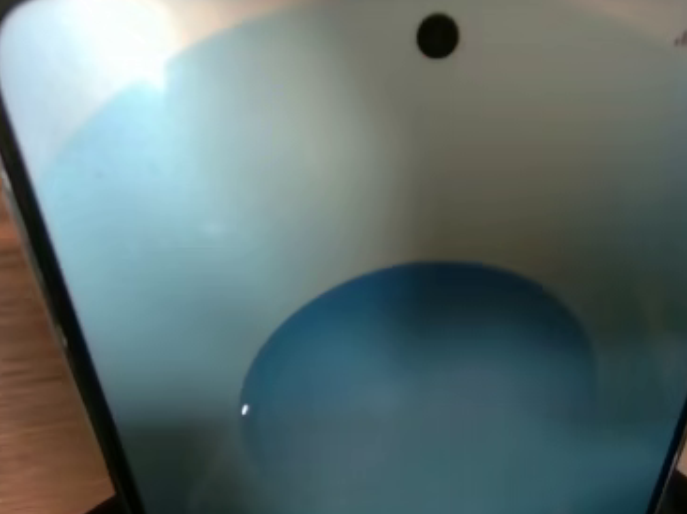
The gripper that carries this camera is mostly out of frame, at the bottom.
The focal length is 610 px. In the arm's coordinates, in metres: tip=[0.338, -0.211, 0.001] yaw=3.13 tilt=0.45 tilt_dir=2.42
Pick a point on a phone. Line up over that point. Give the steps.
Phone: at (391, 173)
Spot straight below the gripper: (417, 492)
Offset right in the image ~ -0.002 m
Offset up in the image ~ 0.058 m
Image right, in the arm's axes = (cos(yaw), sin(yaw)) = (cos(3.13), sin(3.13)) = (-1.000, 0.012)
Image up, in the arm's axes = (-sin(yaw), cos(yaw)) = (-0.012, -1.000)
Move = offset right * image right + offset up * image up = -0.002 * (-1.000, 0.012) + 0.058 * (-0.012, -1.000) = (0.001, -0.058) m
New position = tip + move = (0.338, -0.211) + (0.001, -0.058) = (0.339, -0.269) m
Distance to move = sqrt(0.001**2 + (-0.058)**2) = 0.058 m
Lined up to begin with (within 0.02 m)? 0.058 >= 0.02, so no
